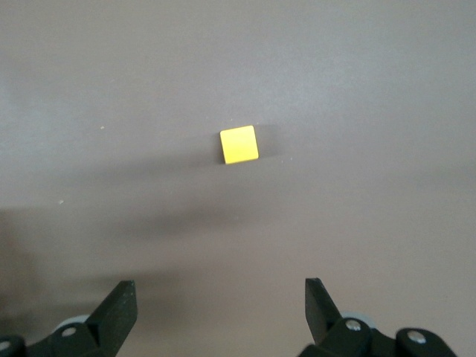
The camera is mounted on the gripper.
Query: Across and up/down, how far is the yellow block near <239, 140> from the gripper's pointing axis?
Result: 1.2 centimetres to the right, 8.6 centimetres up.
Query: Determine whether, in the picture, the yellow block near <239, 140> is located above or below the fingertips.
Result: Above.
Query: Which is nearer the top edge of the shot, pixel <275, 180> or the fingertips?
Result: Pixel <275, 180>.
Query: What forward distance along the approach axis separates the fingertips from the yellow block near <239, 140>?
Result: ~28.0 centimetres.
